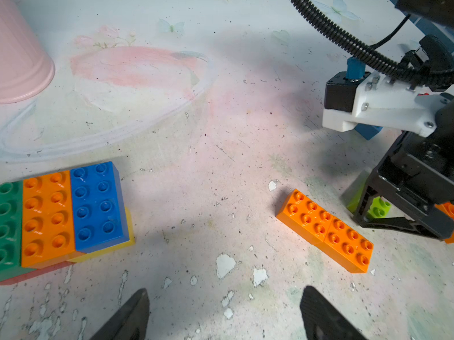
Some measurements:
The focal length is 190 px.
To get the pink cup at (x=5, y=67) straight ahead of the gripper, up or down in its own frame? up
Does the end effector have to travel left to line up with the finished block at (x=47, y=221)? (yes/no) yes
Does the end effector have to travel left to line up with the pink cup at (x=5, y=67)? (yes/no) yes
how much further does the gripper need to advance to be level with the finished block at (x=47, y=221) about 5.2 cm
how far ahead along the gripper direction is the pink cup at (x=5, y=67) about 15.8 cm
